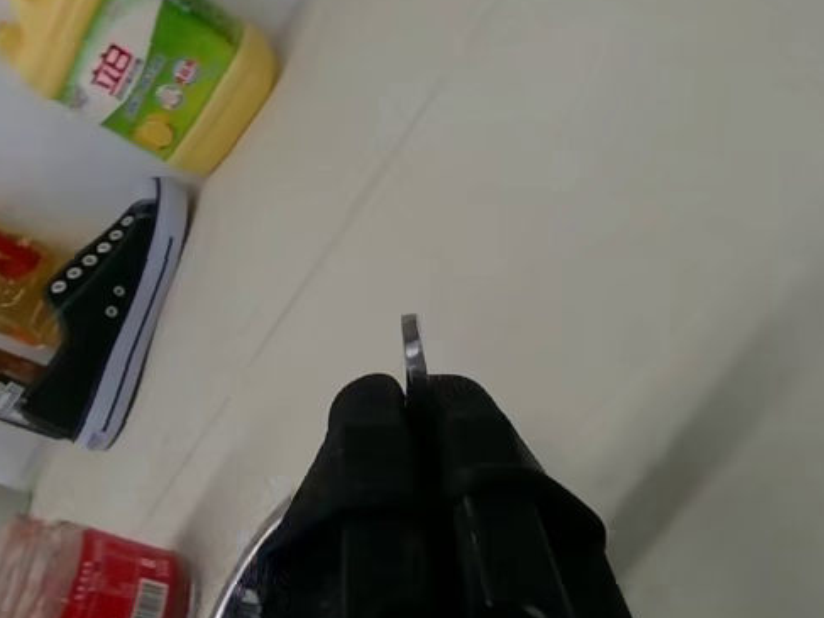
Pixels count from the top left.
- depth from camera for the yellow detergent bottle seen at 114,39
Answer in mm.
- approx. 525 millimetres
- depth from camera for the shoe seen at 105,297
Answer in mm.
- approx. 559 millimetres
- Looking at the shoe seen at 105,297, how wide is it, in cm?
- approx. 9 centimetres
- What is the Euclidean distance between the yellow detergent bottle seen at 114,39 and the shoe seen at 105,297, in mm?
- approx. 207 millimetres
